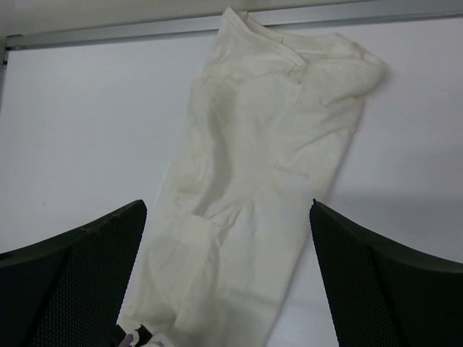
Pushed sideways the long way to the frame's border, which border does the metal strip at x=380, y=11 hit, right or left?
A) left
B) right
A) left
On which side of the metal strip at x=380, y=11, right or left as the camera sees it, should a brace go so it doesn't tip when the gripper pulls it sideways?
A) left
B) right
A) left
